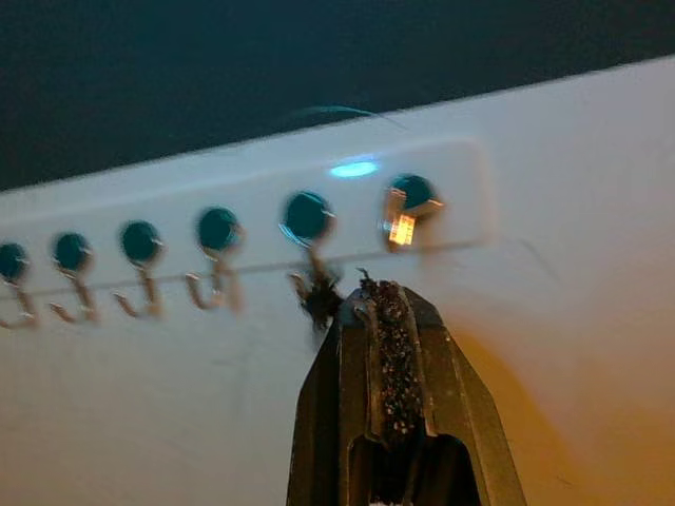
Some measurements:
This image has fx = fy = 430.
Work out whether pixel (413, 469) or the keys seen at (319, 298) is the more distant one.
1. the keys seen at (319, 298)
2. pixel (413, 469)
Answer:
1
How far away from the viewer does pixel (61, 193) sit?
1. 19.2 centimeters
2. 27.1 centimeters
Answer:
1
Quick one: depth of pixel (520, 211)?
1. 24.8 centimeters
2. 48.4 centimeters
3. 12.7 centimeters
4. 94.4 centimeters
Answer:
3
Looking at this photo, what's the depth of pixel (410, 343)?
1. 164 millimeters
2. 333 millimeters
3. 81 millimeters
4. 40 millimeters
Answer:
3
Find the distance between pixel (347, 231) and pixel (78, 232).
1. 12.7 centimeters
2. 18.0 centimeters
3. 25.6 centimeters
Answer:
1
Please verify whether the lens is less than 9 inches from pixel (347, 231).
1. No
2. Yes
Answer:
2
